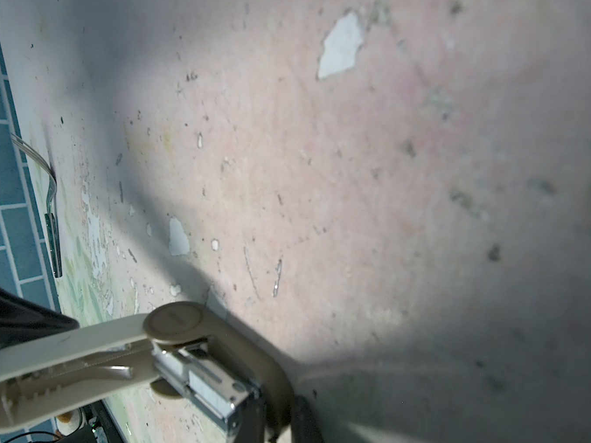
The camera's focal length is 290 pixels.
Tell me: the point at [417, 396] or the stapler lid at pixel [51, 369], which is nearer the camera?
the point at [417, 396]
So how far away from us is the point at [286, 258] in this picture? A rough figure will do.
~9 centimeters
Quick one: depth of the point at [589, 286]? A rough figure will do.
~5 centimeters
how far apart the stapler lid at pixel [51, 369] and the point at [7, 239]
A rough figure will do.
~56 centimeters
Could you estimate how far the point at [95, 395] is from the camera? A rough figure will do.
~9 centimeters
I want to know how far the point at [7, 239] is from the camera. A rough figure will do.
~47 centimeters
